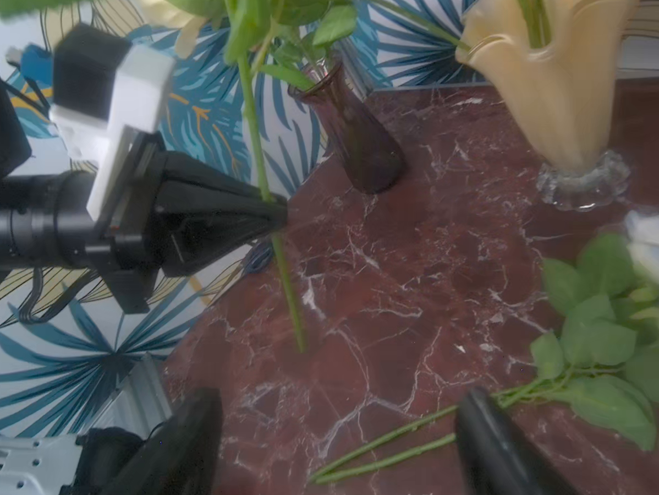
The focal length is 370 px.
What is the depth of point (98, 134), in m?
0.183
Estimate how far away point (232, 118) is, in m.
0.759
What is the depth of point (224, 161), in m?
0.763
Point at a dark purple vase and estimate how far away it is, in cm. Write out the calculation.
Location: (360, 137)
Opposite edges: (328, 140), (371, 112)
Size in pixels = √((371 - 328)² + (140 - 112)²) = 51 px
Physical size ≈ 8.0 cm
Depth = focal length × physical size / size in pixels = 370 × 8.0 / 51 = 58.0 cm
